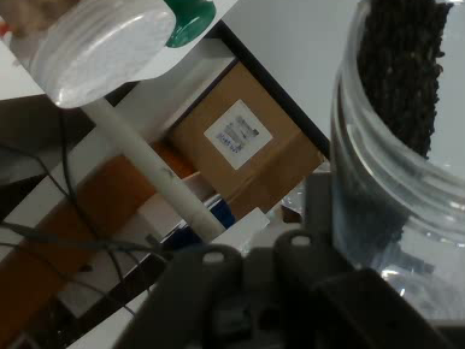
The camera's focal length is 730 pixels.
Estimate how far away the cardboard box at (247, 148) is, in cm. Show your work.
Actual size: about 22.8 cm
Edge pixels: (204, 101), (286, 192)
Size in the image = sqrt((286 - 204)^2 + (192 - 101)^2) = 122 px
Distance = focal length * actual size / size in the image = 730 * 22.8 / 122 = 136.4 cm
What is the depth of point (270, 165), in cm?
133.6
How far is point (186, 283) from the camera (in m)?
0.128
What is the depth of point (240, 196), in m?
1.369
